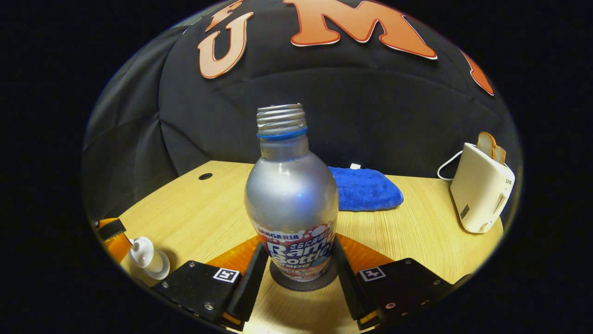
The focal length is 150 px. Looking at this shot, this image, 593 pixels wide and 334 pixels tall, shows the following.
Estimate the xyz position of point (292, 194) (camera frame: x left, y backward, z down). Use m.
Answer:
(0.002, -0.071, 0.013)

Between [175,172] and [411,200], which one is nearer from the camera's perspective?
[411,200]

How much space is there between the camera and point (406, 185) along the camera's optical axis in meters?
0.29

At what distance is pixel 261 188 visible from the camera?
0.244 ft

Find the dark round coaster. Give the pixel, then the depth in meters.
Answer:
(280,281), 0.127 meters

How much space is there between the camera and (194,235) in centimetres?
21.3

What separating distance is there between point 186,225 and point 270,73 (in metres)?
0.44

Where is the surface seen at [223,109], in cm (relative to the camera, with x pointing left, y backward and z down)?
(22.1, -37.4, -20.8)

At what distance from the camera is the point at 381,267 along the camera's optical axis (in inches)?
2.38

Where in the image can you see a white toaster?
(482, 195)

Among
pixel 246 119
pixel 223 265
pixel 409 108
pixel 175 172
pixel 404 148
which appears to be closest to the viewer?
pixel 223 265

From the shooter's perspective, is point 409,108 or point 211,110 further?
point 211,110

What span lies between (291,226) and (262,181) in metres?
0.03

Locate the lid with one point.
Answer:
[148,259]

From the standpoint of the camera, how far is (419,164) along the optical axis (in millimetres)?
289

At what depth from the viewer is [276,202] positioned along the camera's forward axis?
0.231 ft

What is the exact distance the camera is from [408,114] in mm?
234

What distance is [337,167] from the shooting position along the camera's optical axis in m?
0.35

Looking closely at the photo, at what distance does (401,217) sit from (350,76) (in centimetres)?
33.1

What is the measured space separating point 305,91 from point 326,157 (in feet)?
0.62

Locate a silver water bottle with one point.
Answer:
(291, 195)
